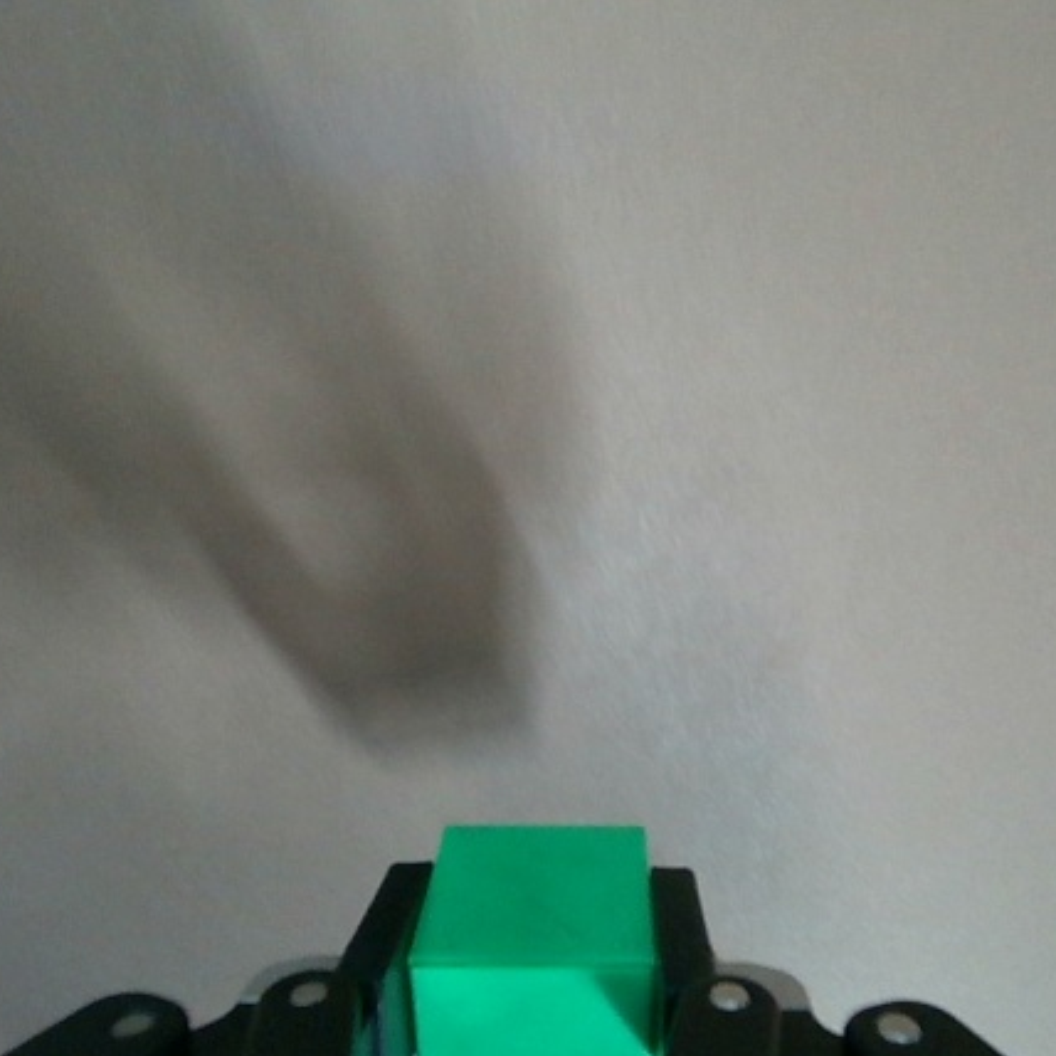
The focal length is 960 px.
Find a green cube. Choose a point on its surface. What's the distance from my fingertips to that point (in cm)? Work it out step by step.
Where the fingertips would meet: pixel (542, 961), depth ≈ 16.4 cm
Green cube: pixel (531, 961), depth ≈ 12.9 cm
Forward = object depth - fingertip depth = 12.9 - 16.4 = -3.5 cm
Right of the fingertips ≈ 0.1 cm
Down from the fingertips ≈ -1.4 cm
Total distance = √(forward² + right² + down²) = √((-3.5)² + 0.1² + (-1.4)²) = 3.8 cm
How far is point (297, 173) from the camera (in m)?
0.15
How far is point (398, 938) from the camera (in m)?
0.14
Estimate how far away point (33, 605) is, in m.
0.17
